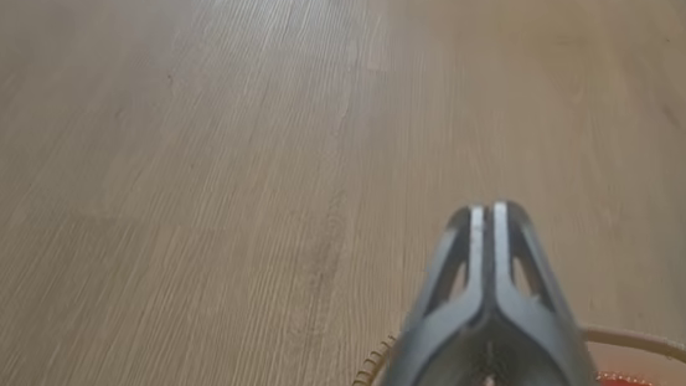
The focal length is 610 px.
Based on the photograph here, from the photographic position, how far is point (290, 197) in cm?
71.3

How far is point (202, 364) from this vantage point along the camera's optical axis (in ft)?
1.903

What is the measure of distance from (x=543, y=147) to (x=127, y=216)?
504 mm

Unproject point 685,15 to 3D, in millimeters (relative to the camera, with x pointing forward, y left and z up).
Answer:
(1092, -683, 361)

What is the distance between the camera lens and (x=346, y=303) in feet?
2.059

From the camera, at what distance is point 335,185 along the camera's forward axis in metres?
0.730

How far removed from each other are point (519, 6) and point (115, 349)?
2.699ft

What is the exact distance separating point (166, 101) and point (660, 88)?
74.6 cm

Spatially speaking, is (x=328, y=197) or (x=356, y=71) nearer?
(x=328, y=197)

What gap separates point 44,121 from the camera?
29.65 inches

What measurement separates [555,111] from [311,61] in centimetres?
35.9

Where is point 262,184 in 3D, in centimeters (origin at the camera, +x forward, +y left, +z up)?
(72.2, 8.6, 1.1)

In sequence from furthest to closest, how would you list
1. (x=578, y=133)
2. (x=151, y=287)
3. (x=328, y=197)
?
(x=578, y=133), (x=328, y=197), (x=151, y=287)

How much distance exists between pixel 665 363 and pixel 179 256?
0.459 meters

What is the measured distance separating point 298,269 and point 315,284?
25 mm

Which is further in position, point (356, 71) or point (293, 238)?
point (356, 71)

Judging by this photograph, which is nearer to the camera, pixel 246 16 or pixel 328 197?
pixel 328 197

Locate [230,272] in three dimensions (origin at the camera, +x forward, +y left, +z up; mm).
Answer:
(644, 104, -75)

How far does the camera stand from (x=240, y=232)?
26.59 inches

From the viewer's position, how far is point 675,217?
0.738m

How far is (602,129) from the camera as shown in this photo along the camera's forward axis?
0.841 metres

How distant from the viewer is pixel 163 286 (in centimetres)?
62.8

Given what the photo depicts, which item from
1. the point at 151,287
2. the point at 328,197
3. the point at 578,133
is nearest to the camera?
the point at 151,287
